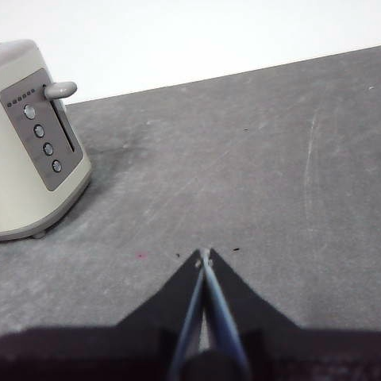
- pre-approach gripper alignment for the lever at column 60, row 89: 0.146 m to the left; 0.035 m up
- axial distance tip to the lever at column 60, row 89: 0.271 m
